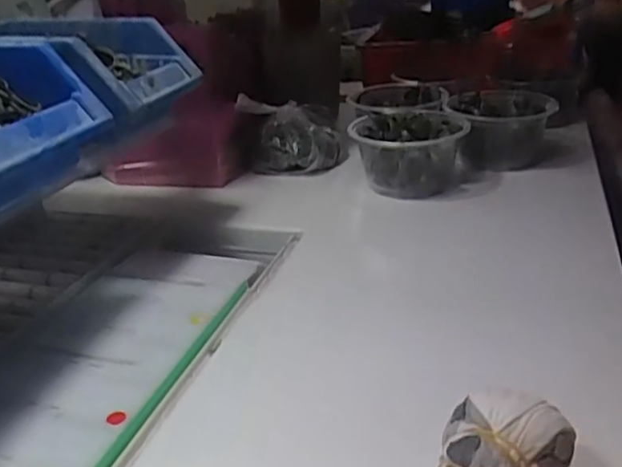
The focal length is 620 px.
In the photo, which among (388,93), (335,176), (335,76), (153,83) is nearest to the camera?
(153,83)

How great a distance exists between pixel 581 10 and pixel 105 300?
82.1 cm

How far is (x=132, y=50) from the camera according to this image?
0.528 meters

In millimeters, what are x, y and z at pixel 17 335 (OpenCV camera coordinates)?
(-203, 70, 428)

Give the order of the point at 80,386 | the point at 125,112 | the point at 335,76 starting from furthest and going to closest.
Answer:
1. the point at 335,76
2. the point at 125,112
3. the point at 80,386

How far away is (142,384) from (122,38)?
30.8 centimetres

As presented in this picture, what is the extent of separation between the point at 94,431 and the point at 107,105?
20.5 centimetres

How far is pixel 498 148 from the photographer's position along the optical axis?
2.107 ft

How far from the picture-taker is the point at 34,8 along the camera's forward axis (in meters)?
0.677

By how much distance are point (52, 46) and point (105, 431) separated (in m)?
0.245

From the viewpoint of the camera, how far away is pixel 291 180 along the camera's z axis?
26.54 inches

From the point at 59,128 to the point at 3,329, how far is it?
15.8 centimetres

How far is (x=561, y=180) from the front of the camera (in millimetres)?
658

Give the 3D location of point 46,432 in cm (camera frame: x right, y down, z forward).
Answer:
(-14.2, 10.7, 33.4)

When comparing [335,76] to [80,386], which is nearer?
[80,386]

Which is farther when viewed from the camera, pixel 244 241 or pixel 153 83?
pixel 244 241

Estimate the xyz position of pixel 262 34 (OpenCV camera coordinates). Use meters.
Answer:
(-0.066, -0.272, 0.844)

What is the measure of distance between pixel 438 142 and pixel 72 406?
378 mm

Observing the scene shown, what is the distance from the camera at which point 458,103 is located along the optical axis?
2.198 ft

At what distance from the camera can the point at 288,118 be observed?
2.280 feet

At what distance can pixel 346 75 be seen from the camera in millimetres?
999

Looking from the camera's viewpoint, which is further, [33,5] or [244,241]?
[33,5]

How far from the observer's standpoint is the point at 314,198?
0.646m
